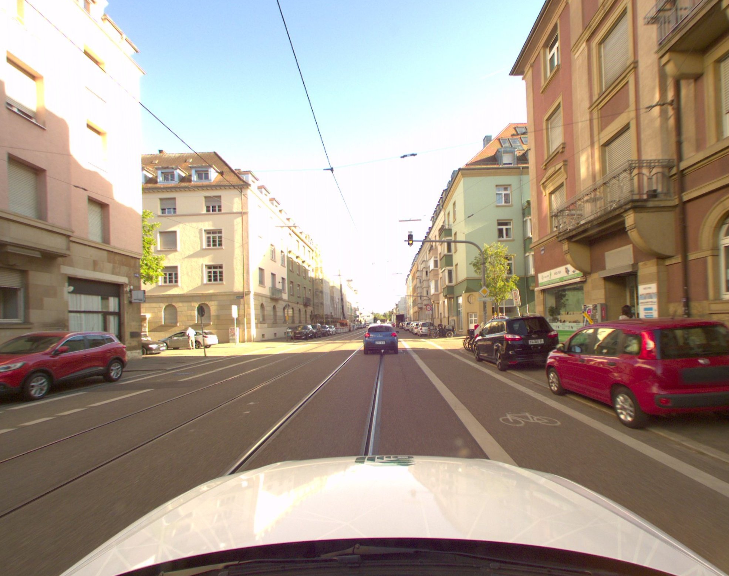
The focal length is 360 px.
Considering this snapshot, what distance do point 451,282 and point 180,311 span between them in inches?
1074

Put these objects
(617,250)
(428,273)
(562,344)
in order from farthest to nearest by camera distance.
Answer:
(428,273) → (617,250) → (562,344)

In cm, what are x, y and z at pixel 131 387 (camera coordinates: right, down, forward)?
(-648, 278, 1012)

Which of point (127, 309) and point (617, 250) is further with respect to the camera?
point (127, 309)

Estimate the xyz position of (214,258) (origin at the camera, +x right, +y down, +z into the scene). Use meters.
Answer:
(-13.87, -2.63, 34.41)

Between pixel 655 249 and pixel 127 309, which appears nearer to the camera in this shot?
pixel 655 249

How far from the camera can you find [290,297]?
47833mm

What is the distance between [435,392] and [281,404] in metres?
3.18

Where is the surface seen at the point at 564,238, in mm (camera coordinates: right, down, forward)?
(7022, -1693, 12461)

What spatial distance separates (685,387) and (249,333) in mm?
32741

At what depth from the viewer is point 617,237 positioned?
35.9 ft

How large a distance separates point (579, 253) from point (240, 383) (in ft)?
39.0

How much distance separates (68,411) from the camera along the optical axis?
7.22 meters

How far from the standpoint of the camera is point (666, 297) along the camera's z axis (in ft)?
30.2

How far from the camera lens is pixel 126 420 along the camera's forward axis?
6.28 metres

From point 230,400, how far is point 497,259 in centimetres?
2592

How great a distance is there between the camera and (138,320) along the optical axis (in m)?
18.6

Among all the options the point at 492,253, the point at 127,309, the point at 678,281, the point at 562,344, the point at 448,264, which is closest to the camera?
the point at 562,344

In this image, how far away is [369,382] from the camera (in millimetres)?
9005

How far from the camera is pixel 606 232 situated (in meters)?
11.4

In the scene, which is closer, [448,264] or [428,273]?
[448,264]

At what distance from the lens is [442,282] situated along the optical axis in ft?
160

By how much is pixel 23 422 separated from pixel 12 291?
9501mm
